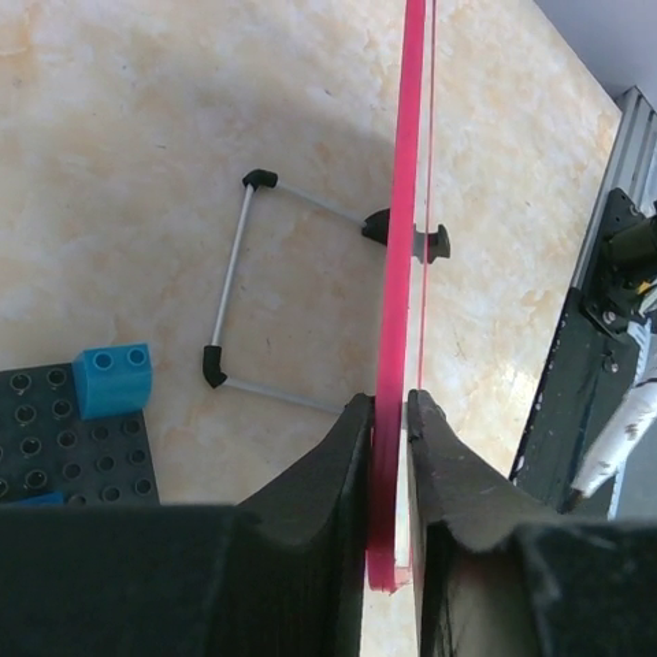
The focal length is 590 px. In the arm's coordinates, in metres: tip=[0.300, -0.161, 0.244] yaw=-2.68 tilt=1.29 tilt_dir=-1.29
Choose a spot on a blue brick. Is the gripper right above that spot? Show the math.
Blue brick: at (112, 368)
Where the gripper would land: (166, 485)
Gap right in the picture ~ -0.043 m
Gap up in the picture ~ 0.049 m
Picture right, in the arm's axes = (cos(yaw), sin(yaw)) = (cos(-2.68), sin(-2.68)) = (-0.895, -0.445)
Picture up, in the arm's axes = (-sin(yaw), cos(yaw)) = (0.445, -0.895)
Move = gap right * picture right + gap up * picture up = -0.043 * (-0.895, -0.445) + 0.049 * (0.445, -0.895) = (0.060, -0.025) m
Goal = tip + move = (0.300, -0.161) + (0.060, -0.025) = (0.360, -0.186) m
Length of the move = sqrt(0.060**2 + (-0.025)**2) = 0.065 m
Lined up (within 0.02 m)? 0.065 >= 0.02, so no
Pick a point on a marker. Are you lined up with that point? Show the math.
Marker: at (648, 397)
Where the gripper would land: (166, 485)
Gap right in the picture ~ 0.063 m
Gap up in the picture ~ 0.005 m
Picture right, in the arm's axes = (cos(yaw), sin(yaw)) = (cos(-2.68), sin(-2.68)) = (-0.895, -0.445)
Picture up, in the arm's axes = (-sin(yaw), cos(yaw)) = (0.445, -0.895)
Move = gap right * picture right + gap up * picture up = 0.063 * (-0.895, -0.445) + 0.005 * (0.445, -0.895) = (-0.054, -0.033) m
Goal = tip + move = (0.300, -0.161) + (-0.054, -0.033) = (0.246, -0.194) m
Length of the move = sqrt((-0.054)**2 + (-0.033)**2) = 0.063 m
Lined up (within 0.02 m)? 0.063 >= 0.02, so no
